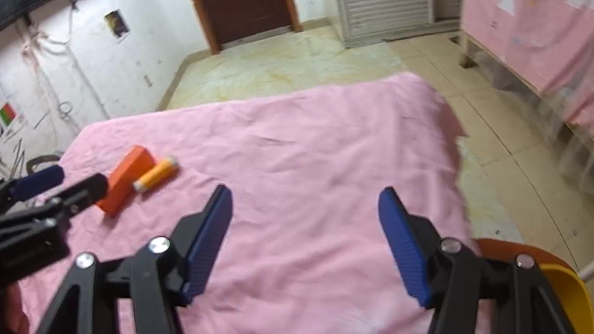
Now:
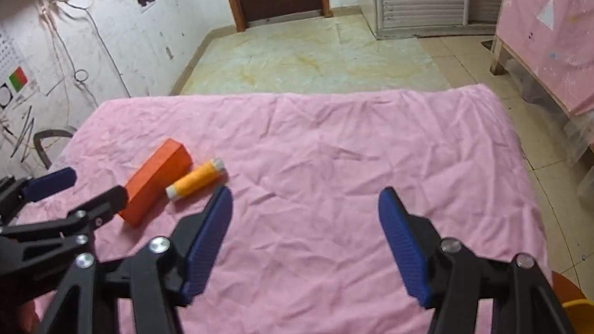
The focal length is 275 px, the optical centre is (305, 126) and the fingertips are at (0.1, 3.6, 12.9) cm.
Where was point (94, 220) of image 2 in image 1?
[69, 206]
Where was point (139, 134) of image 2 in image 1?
[115, 147]
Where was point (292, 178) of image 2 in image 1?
[229, 165]
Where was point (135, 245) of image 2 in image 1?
[111, 233]
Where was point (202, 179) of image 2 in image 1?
[160, 173]
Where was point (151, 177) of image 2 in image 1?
[122, 174]
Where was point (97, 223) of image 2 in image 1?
[72, 209]
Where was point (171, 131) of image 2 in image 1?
[140, 141]
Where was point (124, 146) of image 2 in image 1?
[104, 158]
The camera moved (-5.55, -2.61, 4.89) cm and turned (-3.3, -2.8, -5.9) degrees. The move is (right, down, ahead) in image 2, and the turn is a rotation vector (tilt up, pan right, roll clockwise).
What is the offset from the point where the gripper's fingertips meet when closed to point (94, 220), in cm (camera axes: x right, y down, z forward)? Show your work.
In image 1: (69, 206)
Lens distortion: too large to triangulate
Depth by eye ≈ 12.1 cm
Right of the camera ≈ -12.6 cm
Down from the camera ≈ 5.7 cm
From the fingertips = (right, down, depth) − fingertips = (-12.6, 5.7, 12.1) − (0.1, 3.6, 12.9) = (-12.7, 2.1, -0.8) cm
Between the fingers? no
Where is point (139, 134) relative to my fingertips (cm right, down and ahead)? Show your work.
In image 1: (115, 147)
Lens distortion: large, but it has little effect on this depth
With the camera's turn undone = (115, 147) rotated by (3.3, 2.8, 5.9) degrees = (134, 112)
Parallax in y = 112 − 134 = -22 px
Pixels from centre = 112 − 126 = -14 px
Depth = (focal length × move down − pixels from centre × move ahead) ÷ parallax = (275 × (-2.61) − (-14) × 4.89) ÷ (-22) = (-717.75 − (-68.46)) ÷ (-22) = -649.29 ÷ (-22) = 29.5 cm
Right of the camera ≈ -20.5 cm
Down from the camera ≈ 1.1 cm
From the fingertips = (right, down, depth) − fingertips = (-20.5, 1.1, 29.5) − (0.1, 3.6, 12.9) = (-20.6, -2.5, 16.6) cm
Between the fingers? no
